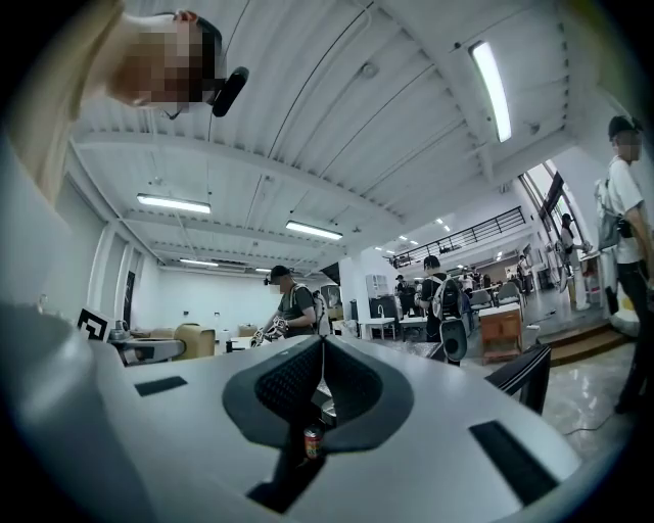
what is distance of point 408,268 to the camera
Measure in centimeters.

480.7 cm.

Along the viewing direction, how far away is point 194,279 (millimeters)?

4203 mm.

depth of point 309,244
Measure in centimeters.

397.0 cm.

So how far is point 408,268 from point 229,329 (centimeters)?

627.8 cm.

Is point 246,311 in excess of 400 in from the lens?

No.

